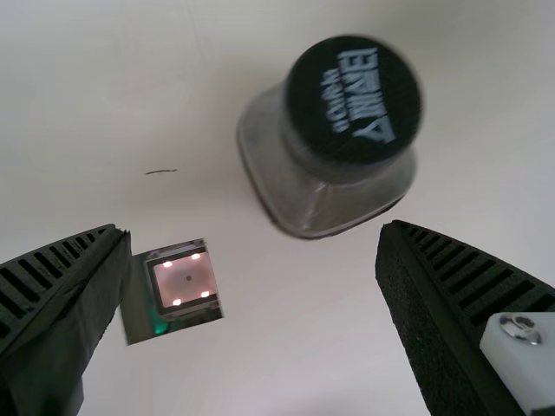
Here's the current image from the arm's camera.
(1) need distance point [452, 385] to the scanner near [186, 279]
Measure in meters.
Solution: 0.204
(2) need distance point [335, 300] to point [32, 214]
Measure in meters.
Solution: 0.230
(3) need distance point [304, 393] to point [272, 232]
Measure in meters.
Solution: 0.116
(4) need distance point [247, 144] to point [449, 138]
Measure in meters.
Solution: 0.157
(5) How far away does point [335, 300] sit from the point where this was shot? Measure in meters.
Solution: 0.246
(6) How far is the scanner near [186, 279] from where the picture was taken? Measure in meters.
Solution: 0.244
(7) the depth at point [304, 393]? Measure in meters.
Solution: 0.238
(8) Given point [452, 385] and point [247, 144], return the one closer to the camera.
Solution: point [452, 385]
